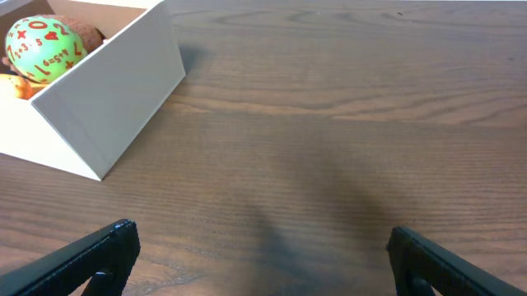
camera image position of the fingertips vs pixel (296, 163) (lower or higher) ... lower
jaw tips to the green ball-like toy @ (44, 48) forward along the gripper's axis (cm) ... 19
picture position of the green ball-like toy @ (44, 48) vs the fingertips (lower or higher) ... higher
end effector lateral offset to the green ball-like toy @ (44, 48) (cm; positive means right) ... -20
